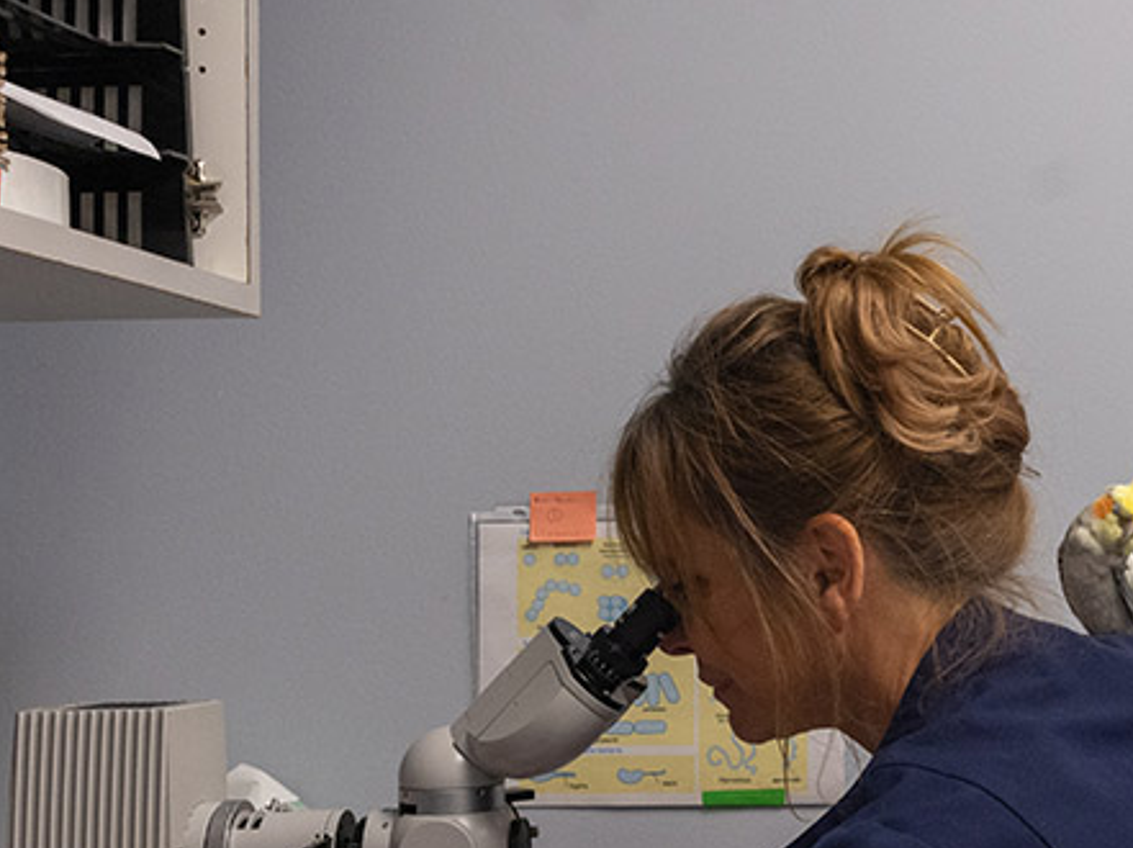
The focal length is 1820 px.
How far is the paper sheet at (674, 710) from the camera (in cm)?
172.7
